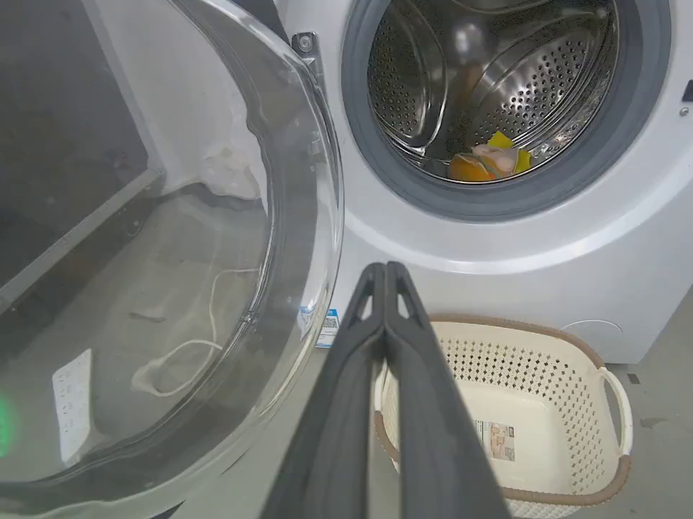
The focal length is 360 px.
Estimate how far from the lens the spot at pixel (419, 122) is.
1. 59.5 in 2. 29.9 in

2

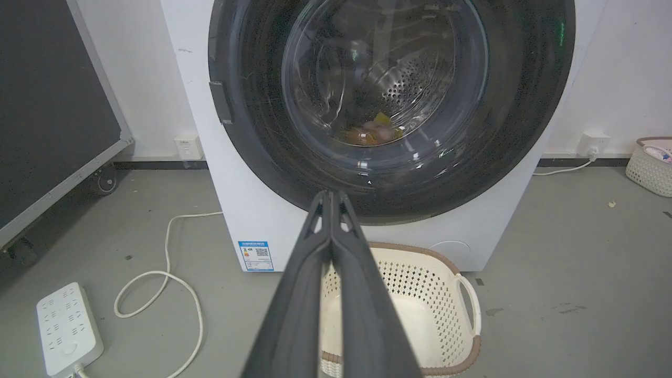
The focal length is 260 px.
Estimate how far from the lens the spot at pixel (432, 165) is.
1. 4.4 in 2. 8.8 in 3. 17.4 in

3

